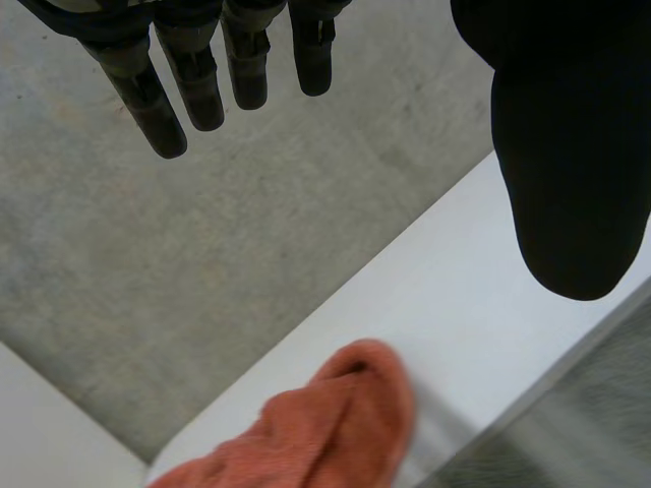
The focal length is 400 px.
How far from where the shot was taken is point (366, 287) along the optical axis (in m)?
0.58

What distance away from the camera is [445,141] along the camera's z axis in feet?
2.21

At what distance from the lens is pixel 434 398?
30.9cm

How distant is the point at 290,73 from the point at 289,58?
0.071 feet

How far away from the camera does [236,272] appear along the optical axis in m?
0.60

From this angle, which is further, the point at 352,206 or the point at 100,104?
the point at 352,206

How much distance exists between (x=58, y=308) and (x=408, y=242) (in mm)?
506

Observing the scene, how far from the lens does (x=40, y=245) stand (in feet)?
1.74

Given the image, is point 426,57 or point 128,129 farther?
point 426,57

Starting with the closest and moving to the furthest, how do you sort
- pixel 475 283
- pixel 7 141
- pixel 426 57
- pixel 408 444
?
pixel 408 444
pixel 475 283
pixel 7 141
pixel 426 57

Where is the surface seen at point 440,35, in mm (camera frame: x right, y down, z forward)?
(188, -350, 652)

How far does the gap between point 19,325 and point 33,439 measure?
158mm

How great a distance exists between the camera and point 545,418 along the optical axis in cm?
24.0

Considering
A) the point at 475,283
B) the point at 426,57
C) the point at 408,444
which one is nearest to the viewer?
the point at 408,444

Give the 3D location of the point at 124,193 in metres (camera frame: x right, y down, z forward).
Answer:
(-0.280, -0.075, 0.550)

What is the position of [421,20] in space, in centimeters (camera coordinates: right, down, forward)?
(15.4, -36.7, 64.1)

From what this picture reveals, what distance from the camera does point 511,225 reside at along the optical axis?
445 mm

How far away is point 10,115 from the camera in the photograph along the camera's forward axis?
50.5 centimetres

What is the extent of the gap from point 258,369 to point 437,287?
0.998 ft

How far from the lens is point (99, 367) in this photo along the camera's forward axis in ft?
1.85

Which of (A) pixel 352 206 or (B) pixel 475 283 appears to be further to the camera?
(A) pixel 352 206

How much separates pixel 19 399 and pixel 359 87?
62.7 centimetres

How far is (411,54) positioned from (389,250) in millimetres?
320
